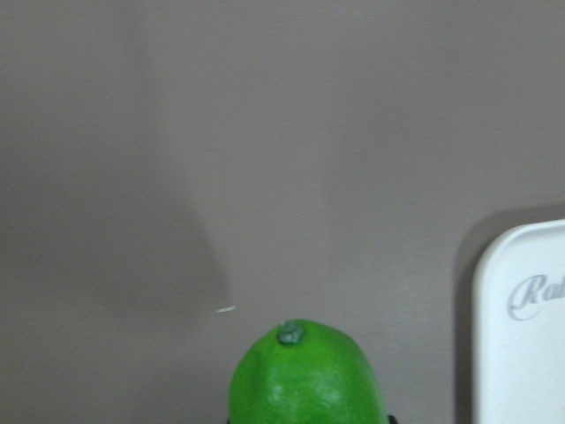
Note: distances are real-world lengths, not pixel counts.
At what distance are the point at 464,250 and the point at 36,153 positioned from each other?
0.761 feet

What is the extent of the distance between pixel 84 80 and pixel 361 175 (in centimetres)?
14.3

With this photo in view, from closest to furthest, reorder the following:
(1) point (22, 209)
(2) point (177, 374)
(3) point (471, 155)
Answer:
(1) point (22, 209), (2) point (177, 374), (3) point (471, 155)

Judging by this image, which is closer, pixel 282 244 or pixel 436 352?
pixel 282 244

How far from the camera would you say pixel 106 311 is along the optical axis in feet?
0.661

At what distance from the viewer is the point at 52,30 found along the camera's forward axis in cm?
18.1

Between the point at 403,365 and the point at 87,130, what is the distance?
212mm

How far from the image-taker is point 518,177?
0.807 ft

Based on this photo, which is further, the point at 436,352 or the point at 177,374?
the point at 436,352

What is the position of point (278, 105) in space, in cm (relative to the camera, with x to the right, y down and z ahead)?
(-0.2, -5.5, 20.8)

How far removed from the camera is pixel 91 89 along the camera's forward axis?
188 millimetres

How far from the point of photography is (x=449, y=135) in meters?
0.232

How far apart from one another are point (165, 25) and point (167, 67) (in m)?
0.019

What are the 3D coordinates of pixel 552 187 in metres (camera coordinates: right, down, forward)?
(0.166, -0.016, 0.252)

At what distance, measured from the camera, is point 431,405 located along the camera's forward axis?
0.250 metres

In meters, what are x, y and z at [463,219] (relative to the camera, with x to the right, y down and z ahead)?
(0.105, 0.003, 0.241)

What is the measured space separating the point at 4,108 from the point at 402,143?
194mm

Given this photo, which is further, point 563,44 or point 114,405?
point 563,44

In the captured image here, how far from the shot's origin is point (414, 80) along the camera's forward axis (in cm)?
22.3

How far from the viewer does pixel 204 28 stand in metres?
0.196

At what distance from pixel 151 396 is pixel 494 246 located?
0.675 ft

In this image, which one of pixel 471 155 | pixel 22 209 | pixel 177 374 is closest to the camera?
pixel 22 209

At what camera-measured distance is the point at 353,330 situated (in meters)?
0.233
